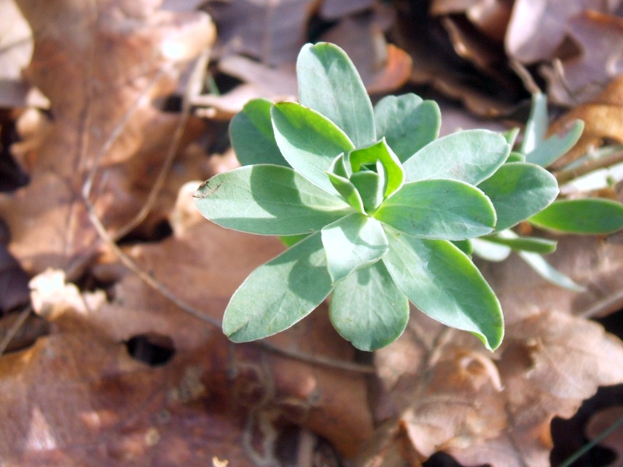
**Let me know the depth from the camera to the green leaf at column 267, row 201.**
15.1cm

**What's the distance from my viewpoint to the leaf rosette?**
15.0cm

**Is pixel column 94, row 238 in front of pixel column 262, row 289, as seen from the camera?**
no

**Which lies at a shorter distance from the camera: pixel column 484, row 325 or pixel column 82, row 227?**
pixel column 484, row 325

